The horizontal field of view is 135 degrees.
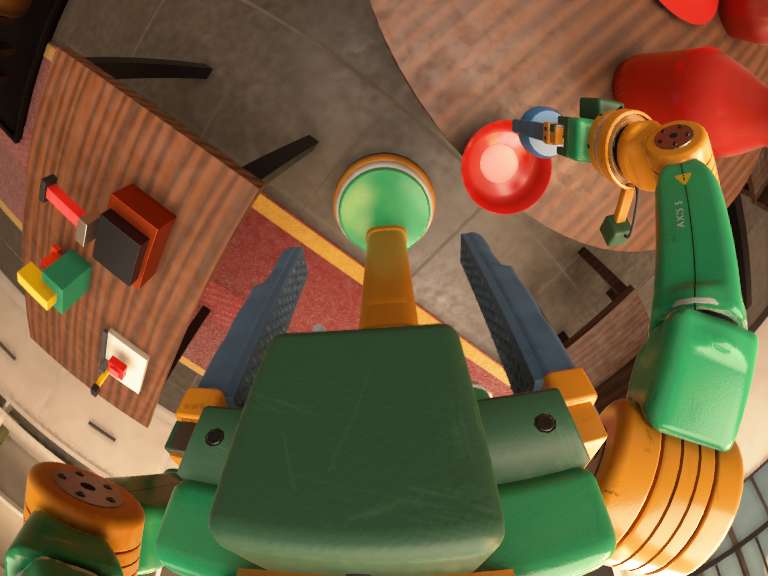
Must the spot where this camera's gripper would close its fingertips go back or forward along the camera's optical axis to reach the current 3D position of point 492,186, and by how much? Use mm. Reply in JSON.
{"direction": "forward", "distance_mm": 398}

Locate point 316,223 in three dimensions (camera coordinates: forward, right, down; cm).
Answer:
(143.7, -30.5, -29.2)

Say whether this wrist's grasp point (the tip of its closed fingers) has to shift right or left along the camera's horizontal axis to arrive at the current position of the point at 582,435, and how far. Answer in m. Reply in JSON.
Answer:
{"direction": "right", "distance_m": 0.047}

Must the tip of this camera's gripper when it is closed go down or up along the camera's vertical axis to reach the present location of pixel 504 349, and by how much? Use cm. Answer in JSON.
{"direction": "down", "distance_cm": 3.8}

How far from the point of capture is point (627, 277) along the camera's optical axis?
1.584m

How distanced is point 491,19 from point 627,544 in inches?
25.88

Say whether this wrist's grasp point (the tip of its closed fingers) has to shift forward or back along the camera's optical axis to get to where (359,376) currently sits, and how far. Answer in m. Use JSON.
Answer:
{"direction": "back", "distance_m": 0.125}

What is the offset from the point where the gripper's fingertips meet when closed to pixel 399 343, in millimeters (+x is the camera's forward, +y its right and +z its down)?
(-120, 3, 26)

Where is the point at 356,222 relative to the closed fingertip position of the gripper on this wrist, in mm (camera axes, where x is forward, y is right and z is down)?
(1060, -104, -232)

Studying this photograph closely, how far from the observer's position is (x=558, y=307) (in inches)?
66.60

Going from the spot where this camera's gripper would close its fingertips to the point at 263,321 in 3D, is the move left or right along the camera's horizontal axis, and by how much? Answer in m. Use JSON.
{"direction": "left", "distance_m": 0.042}

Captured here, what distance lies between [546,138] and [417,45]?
0.333 meters

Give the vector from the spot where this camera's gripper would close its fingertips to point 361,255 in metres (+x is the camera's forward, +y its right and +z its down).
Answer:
(1.356, -0.105, -0.135)

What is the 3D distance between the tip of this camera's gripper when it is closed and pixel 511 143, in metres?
0.488

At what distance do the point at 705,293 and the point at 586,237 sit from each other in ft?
2.103

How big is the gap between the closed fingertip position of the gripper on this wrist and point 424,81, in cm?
46.0

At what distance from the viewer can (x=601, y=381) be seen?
1381 mm

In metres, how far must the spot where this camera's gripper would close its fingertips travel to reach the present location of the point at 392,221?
1.085

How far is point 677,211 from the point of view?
0.117 meters

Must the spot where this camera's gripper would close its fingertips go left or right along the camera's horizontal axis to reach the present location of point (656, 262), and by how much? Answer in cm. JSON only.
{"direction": "right", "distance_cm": 13.2}
